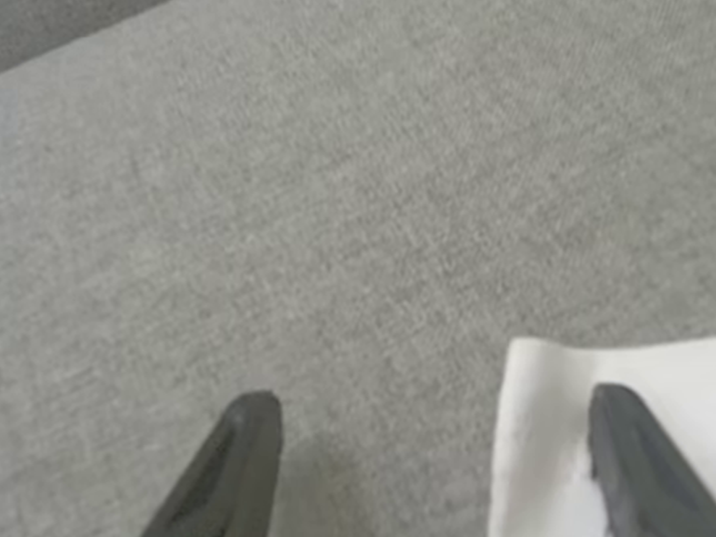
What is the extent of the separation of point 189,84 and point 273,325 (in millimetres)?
62

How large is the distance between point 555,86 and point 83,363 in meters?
0.088

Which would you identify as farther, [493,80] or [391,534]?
[493,80]

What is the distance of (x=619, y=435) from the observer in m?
0.089

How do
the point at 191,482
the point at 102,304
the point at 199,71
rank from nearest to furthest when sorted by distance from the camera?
the point at 191,482 → the point at 102,304 → the point at 199,71

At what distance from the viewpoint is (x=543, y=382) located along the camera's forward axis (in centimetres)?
10.2

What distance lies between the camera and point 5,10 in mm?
290

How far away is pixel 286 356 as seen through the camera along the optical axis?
0.382 feet

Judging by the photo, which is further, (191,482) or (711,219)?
(711,219)

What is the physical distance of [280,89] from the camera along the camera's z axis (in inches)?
5.92

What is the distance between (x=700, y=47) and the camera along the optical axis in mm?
130

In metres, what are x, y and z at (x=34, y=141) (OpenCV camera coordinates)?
(-0.063, -0.024, 0.163)

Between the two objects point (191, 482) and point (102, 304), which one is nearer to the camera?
point (191, 482)

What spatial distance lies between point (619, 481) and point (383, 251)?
0.053 metres

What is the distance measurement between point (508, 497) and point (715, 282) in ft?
0.138

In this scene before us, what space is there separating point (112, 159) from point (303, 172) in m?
0.039

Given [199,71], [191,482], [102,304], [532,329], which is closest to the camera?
[191,482]

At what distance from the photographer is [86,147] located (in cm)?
15.6

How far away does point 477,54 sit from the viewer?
142mm

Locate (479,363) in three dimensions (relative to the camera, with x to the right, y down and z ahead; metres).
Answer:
(0.017, 0.013, 0.108)

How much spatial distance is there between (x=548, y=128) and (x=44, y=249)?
0.088 m

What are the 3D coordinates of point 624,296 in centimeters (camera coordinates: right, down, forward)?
(3.7, 0.4, 10.8)

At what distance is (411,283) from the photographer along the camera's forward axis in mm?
118
